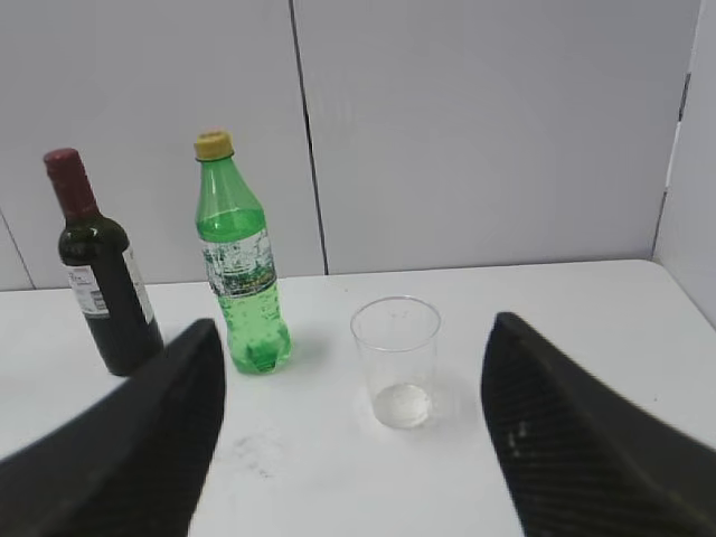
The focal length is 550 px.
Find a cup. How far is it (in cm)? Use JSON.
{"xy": [394, 329], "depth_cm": 47.5}
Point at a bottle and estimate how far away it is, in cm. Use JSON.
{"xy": [95, 251], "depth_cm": 48.8}
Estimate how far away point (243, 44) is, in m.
0.544
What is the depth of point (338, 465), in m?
0.432
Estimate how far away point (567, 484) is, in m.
0.083
